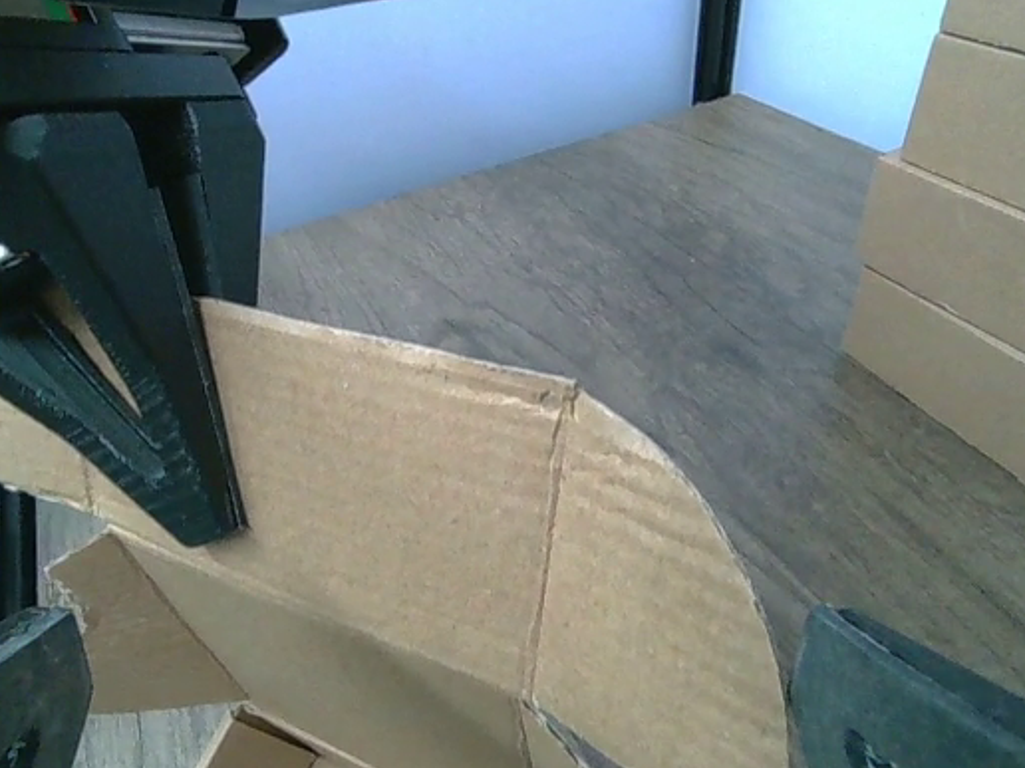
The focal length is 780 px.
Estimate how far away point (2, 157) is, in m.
0.112
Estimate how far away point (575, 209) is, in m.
0.647
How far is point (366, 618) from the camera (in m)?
0.142
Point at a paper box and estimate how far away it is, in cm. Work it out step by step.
Position in the image: (990, 116)
Opposite edges: (982, 192), (1022, 53)
Apparent span = sqrt((1022 - 982)**2 + (192 - 53)**2) = 145 px
Physical span ~ 5.9 cm
Depth = focal length * physical span / apparent span = 780 * 5.9 / 145 = 31.7 cm
